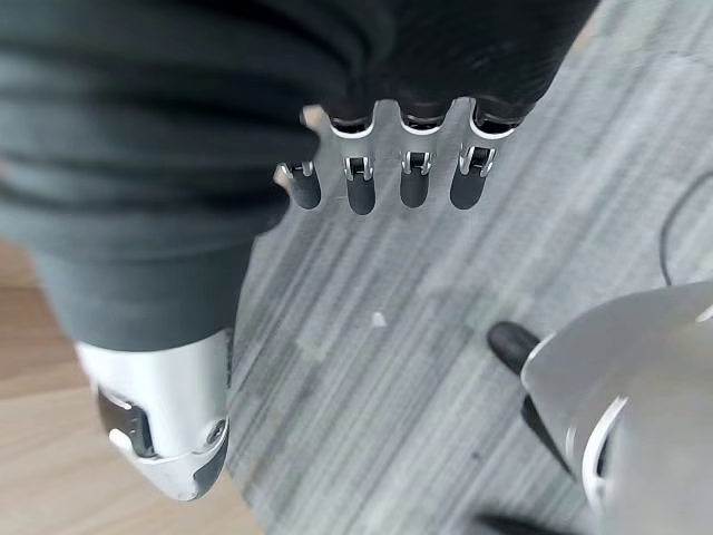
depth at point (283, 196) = 74 millimeters
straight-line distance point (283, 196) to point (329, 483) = 733 millimeters
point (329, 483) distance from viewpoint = 686 millimeters
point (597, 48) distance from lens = 543 millimeters
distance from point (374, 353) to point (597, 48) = 610 millimeters
